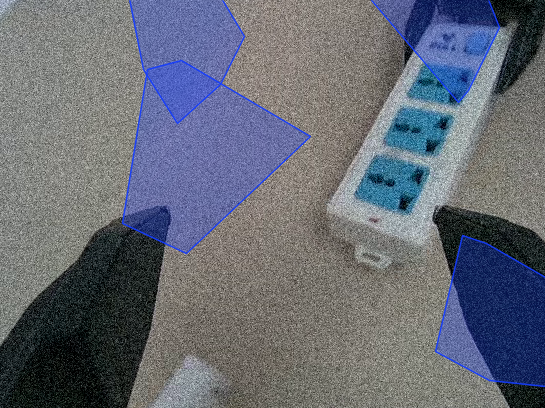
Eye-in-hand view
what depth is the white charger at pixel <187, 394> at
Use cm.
About 22.3 centimeters.
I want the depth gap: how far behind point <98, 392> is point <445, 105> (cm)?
Close to 19.0 centimeters.
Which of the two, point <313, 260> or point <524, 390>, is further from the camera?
Point <313, 260> is the more distant one.
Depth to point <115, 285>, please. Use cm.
Approximately 6.8 centimeters.
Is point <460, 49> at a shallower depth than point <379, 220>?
No
